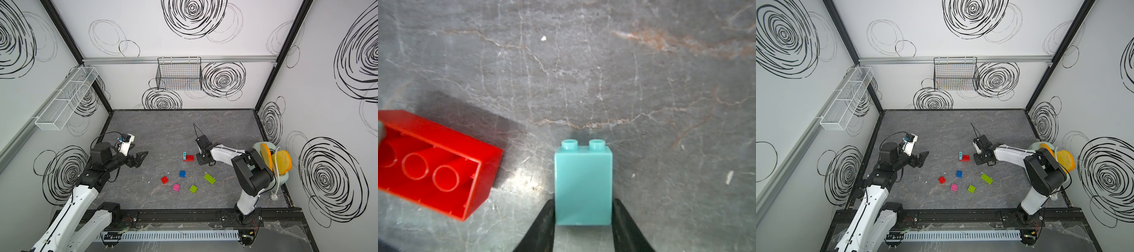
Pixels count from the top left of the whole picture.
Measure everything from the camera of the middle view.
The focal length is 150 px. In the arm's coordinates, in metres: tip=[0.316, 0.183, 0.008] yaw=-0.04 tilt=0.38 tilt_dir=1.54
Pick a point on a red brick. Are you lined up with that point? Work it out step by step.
Red brick: at (430, 166)
Spot straight below the gripper: (585, 203)
Gap right in the image: about -0.081 m
Gap up in the image: about 0.029 m
Image right, in the arm's axes = (cos(yaw), sin(yaw)) = (cos(-0.04), sin(-0.04)) = (0.999, -0.040)
Image up, in the arm's axes = (-sin(yaw), cos(yaw)) = (0.040, 0.999)
Move = gap right * image right + gap up * image up = -0.081 * (0.999, -0.040) + 0.029 * (0.040, 0.999) = (-0.080, 0.032) m
Target = tip + move = (0.316, 0.183) + (-0.080, 0.032) = (0.236, 0.215) m
Length of the move = sqrt((-0.080)^2 + 0.032^2) = 0.086 m
Lined up (within 0.02 m)? 0.086 >= 0.02, so no
